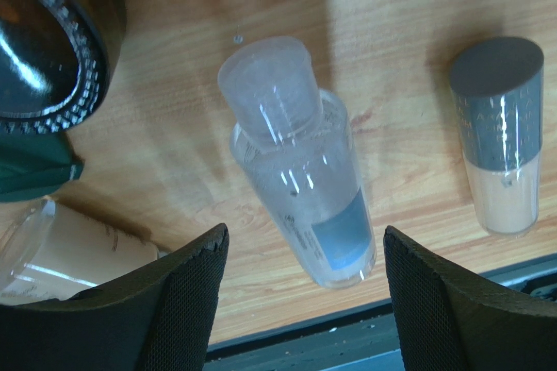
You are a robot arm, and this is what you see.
camera-to-bottle seen at (292, 135) distance - 4.0 inches
the grey cap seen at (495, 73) lateral side vs the fingertips - Right
forward gripper travel left to the grey cap - 0.9 inches
